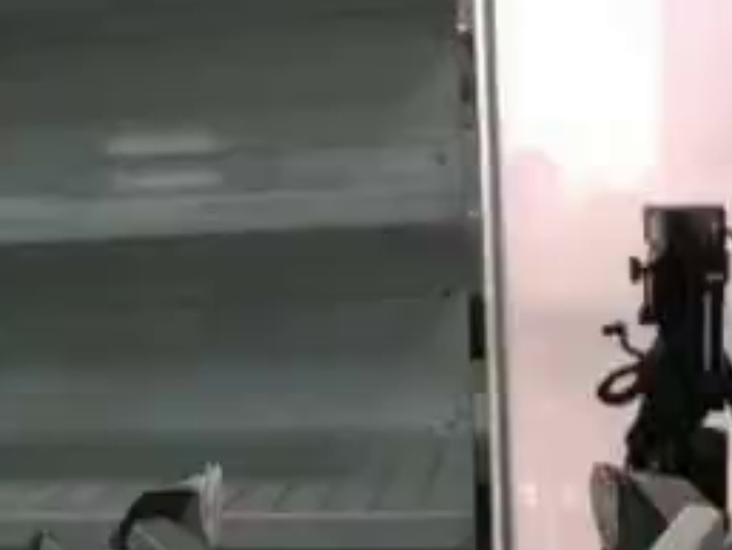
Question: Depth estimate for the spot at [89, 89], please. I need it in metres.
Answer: 1.50

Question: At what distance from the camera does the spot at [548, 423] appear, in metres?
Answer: 1.40

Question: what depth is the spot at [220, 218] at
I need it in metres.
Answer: 1.08

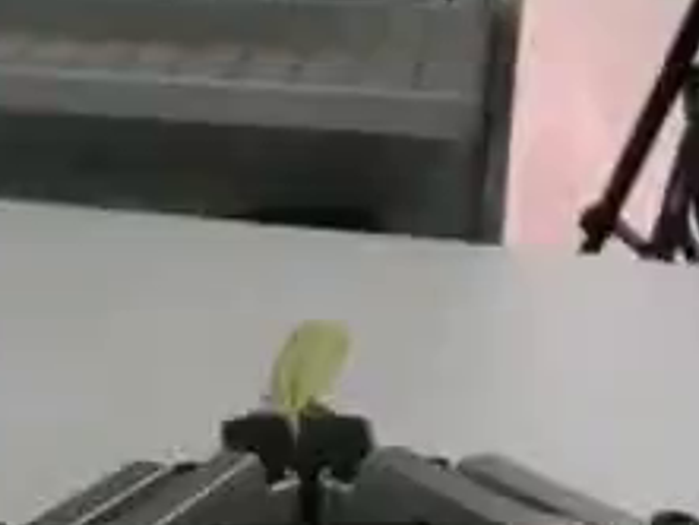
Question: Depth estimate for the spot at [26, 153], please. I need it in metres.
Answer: 1.36

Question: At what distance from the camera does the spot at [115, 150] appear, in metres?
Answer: 1.34

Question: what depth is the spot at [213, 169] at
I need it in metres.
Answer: 1.33

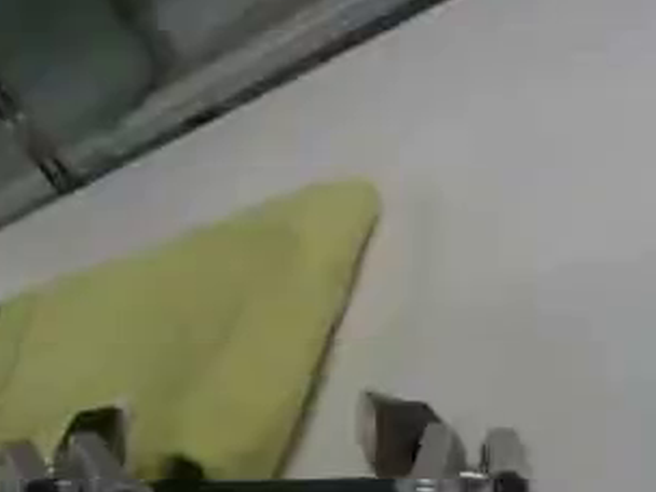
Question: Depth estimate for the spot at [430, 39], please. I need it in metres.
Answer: 0.50

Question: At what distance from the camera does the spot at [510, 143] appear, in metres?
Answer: 0.33

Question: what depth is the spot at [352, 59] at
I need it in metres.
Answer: 0.57

